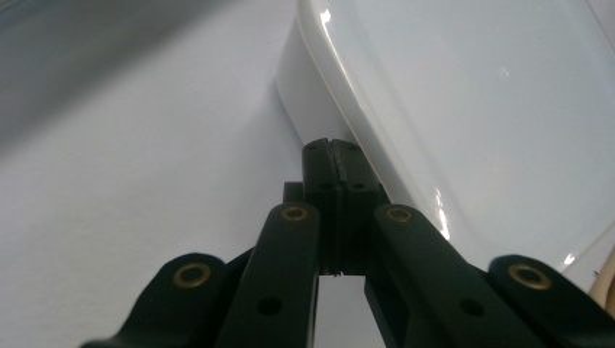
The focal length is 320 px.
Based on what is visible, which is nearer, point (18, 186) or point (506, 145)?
point (18, 186)

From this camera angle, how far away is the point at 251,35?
150mm

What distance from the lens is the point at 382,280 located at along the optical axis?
0.08 metres

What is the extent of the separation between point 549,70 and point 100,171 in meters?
0.26

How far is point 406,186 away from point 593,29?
192 mm

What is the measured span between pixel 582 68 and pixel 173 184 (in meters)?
0.26

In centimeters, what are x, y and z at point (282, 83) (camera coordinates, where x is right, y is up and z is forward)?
(-1.2, 4.3, 14.9)

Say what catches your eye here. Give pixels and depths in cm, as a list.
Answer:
- white container [464,109]: 17.5 cm

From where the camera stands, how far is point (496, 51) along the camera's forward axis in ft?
0.61

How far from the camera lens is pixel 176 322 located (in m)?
0.05

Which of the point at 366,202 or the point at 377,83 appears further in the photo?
the point at 377,83

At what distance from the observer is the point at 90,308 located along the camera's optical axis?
117 millimetres

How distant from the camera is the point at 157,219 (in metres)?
0.13

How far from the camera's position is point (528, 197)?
0.18 metres

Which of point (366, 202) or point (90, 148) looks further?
point (90, 148)

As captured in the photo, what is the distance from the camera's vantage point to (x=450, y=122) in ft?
0.56

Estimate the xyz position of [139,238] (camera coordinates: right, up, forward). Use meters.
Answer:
(-0.067, -0.026, 0.125)

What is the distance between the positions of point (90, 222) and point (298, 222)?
9.4 cm
